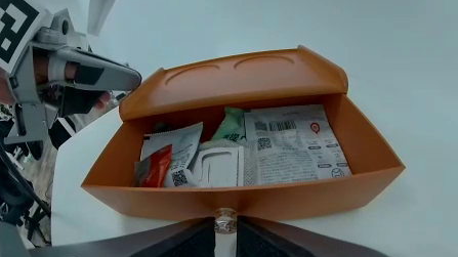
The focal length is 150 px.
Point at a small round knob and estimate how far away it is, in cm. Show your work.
Position in the image: (225, 218)
Opposite edges: (225, 234), (227, 208)
Apparent size = √((227 - 225)² + (234 - 208)²) = 26 px
True size ≈ 1.6 cm
Distance from the camera = focal length · true size / apparent size = 150 · 1.6 / 26 = 9.2 cm
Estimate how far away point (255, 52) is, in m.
0.22
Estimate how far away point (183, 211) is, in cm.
10.4
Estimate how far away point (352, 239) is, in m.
0.10
